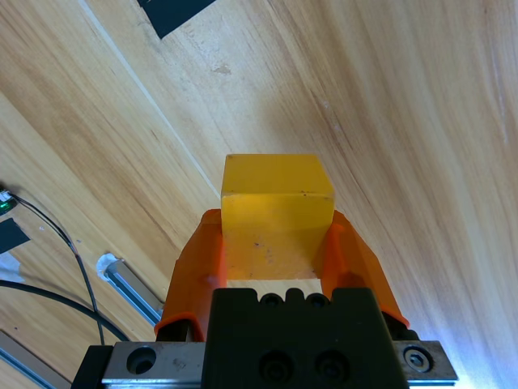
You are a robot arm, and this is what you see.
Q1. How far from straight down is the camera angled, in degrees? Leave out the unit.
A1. 27

